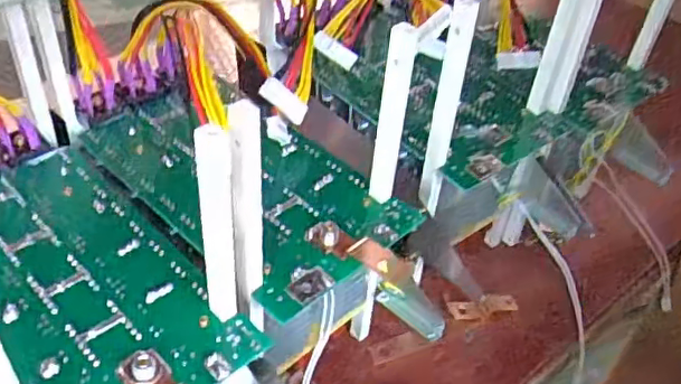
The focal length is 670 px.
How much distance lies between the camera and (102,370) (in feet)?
1.16

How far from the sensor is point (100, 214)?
43.9cm

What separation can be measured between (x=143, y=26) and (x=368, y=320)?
29.3 centimetres

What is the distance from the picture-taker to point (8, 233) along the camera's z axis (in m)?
0.42

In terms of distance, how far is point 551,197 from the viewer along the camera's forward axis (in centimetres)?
60.5

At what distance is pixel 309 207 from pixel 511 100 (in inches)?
8.82

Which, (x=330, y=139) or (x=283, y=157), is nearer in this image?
(x=283, y=157)

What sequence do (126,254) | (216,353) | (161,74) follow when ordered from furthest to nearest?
(161,74) > (126,254) > (216,353)

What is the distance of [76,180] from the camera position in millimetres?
462

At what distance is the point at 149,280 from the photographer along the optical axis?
402mm

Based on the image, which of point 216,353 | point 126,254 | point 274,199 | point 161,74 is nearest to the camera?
point 216,353

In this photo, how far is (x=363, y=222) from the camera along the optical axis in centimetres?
45.1

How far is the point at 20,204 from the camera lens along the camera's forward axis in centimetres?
44.1

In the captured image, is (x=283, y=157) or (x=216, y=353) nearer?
(x=216, y=353)

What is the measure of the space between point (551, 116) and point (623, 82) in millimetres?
96

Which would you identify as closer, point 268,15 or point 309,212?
point 309,212

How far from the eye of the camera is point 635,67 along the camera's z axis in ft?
2.07

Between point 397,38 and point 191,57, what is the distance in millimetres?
142

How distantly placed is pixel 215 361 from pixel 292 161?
17.4cm

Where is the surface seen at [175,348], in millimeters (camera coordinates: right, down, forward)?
(-91, 86, 367)

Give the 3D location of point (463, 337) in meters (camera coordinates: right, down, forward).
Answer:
(0.107, 0.127, 0.588)

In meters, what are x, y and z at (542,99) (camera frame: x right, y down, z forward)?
(0.168, -0.077, 0.558)

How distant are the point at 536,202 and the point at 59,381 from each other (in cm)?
43.0
